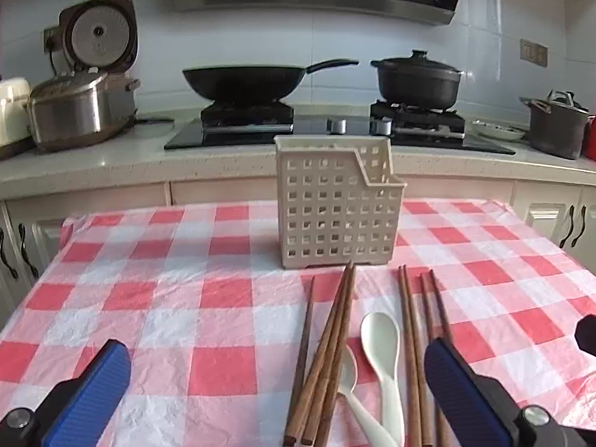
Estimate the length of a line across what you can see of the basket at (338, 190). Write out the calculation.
True span ≈ 14.6 cm
Edges: (278, 202), (402, 196)
Span in pixels = √((402 − 278)² + (202 − 196)²) = 124 px
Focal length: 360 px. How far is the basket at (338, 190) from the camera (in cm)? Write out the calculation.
Distance = focal length × true span / span in pixels = 360 × 14.6 / 124 = 42.4 cm
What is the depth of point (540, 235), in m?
0.524
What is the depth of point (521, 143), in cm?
91.4
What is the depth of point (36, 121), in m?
0.698
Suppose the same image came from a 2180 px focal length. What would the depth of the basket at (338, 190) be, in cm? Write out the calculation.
Distance = focal length × true span / span in pixels = 2180 × 14.6 / 124 = 256.7 cm
